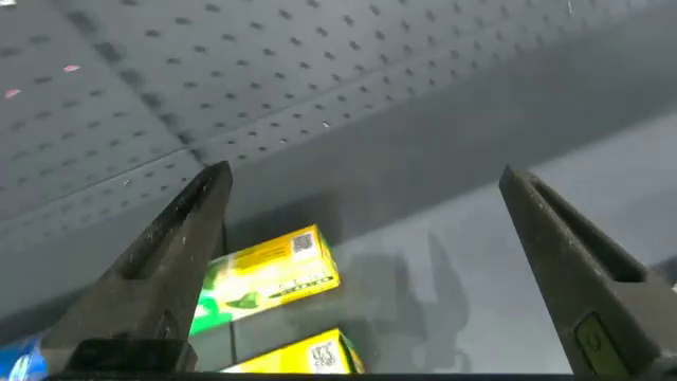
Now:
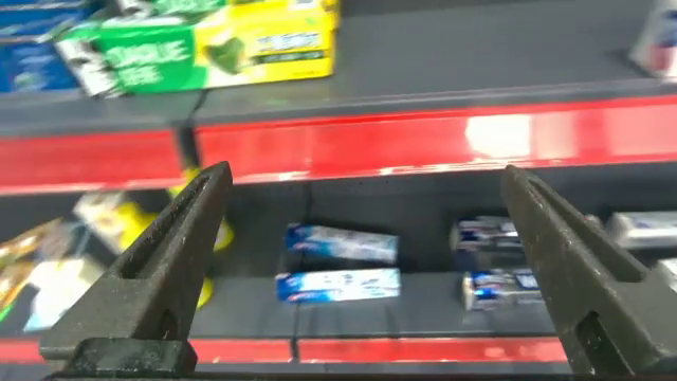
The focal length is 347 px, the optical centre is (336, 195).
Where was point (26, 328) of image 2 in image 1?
out of view
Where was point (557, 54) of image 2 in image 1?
hidden
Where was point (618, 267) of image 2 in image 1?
on the gripper
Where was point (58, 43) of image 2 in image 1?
out of view
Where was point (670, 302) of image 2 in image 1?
on the gripper
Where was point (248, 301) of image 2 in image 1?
out of view
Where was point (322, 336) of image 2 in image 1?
out of view
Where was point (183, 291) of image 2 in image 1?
on the gripper
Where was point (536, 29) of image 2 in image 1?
hidden
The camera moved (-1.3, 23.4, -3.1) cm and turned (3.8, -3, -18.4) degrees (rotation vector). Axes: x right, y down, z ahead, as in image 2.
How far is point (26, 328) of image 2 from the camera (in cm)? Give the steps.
Match in image 1: out of view, so can't triangulate
Depth by eye ≈ 62.9 cm
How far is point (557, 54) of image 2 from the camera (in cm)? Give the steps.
Match in image 1: hidden, so can't triangulate
Depth by eye ≈ 24.2 cm
